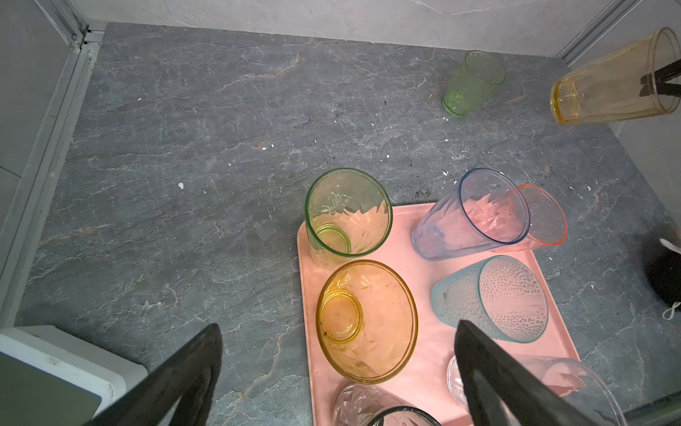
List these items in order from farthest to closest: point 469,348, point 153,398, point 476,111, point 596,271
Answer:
1. point 476,111
2. point 596,271
3. point 469,348
4. point 153,398

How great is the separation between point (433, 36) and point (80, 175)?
733 mm

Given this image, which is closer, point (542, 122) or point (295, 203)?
point (295, 203)

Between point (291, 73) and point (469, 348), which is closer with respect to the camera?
point (469, 348)

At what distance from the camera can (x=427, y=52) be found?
22.77 inches

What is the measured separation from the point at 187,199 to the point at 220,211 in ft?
0.161

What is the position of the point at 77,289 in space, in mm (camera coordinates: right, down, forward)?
(-307, 97, 278)

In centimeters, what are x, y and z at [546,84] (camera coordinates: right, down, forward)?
(53.9, -28.5, 62.0)

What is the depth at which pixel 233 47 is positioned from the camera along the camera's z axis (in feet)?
1.536

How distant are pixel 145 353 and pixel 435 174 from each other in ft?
1.560

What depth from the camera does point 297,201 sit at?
369 millimetres

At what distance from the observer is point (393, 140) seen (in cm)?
45.1

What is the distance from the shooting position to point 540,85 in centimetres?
61.2

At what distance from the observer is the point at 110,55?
0.409 m

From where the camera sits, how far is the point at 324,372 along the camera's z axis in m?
0.287

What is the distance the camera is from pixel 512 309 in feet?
0.779

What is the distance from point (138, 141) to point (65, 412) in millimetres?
306

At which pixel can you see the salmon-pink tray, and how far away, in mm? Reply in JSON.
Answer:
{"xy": [431, 354], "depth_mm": 317}
